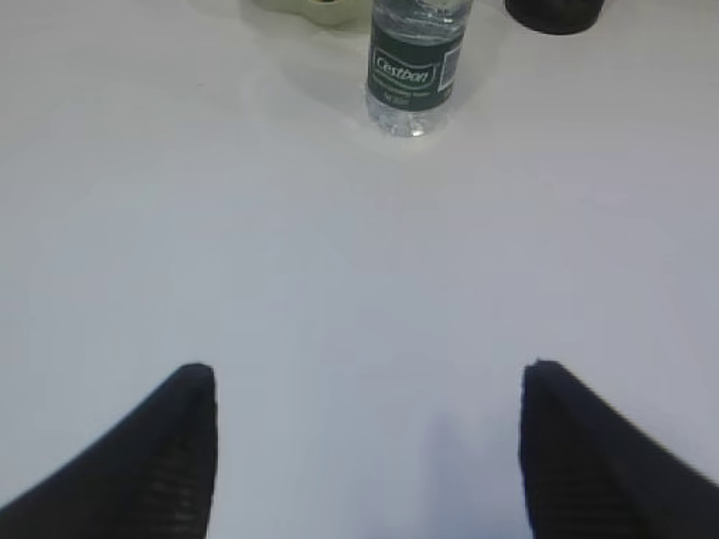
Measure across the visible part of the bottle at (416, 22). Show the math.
True span: about 5.8 cm
Edges: (371, 18), (465, 27)
Span in the image = sqrt((465 - 371)^2 + (27 - 18)^2) = 94 px
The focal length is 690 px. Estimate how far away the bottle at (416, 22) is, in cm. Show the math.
Depth = focal length * true span / span in the image = 690 * 5.8 / 94 = 42.6 cm
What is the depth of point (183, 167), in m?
0.454
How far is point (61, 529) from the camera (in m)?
0.071
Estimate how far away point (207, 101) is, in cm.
49.5
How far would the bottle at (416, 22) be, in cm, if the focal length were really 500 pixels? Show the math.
Depth = focal length * true span / span in the image = 500 * 5.8 / 94 = 30.9 cm
